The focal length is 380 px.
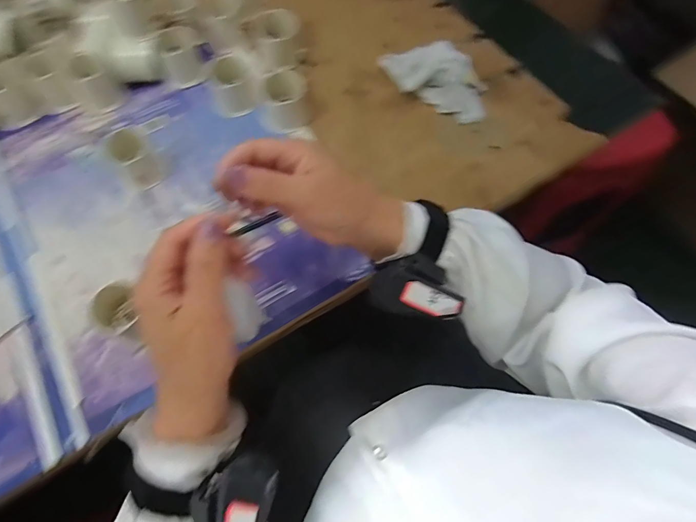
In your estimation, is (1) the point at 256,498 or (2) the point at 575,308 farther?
(2) the point at 575,308

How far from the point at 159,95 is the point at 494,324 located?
48.9cm

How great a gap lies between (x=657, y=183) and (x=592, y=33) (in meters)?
0.442

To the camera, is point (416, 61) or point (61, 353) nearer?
point (61, 353)

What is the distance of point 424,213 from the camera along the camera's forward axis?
0.995ft

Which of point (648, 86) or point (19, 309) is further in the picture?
point (648, 86)

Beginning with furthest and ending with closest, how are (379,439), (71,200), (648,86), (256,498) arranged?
(648,86) > (71,200) > (379,439) > (256,498)

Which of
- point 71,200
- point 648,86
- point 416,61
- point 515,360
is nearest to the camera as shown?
point 515,360

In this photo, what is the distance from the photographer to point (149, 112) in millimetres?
476

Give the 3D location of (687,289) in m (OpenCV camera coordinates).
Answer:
(1.136, 0.095, 1.376)

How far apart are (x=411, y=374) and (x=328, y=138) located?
29.9 centimetres

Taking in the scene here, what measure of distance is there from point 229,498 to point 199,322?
4.12 inches

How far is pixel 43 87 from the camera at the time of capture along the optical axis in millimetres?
454

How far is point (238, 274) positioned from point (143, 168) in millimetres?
265

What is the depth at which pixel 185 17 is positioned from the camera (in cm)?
47.1

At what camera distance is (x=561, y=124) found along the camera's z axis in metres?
0.498

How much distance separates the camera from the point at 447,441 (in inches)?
10.20

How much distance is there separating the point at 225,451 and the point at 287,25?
0.497 m

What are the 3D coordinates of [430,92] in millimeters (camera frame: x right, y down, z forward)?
(105, -217, 493)

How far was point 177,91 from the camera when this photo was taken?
1.599 ft

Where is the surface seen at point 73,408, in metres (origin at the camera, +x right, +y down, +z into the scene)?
(-0.266, 0.142, 0.352)

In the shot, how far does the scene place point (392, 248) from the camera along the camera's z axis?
11.89 inches

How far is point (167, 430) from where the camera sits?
0.230 m
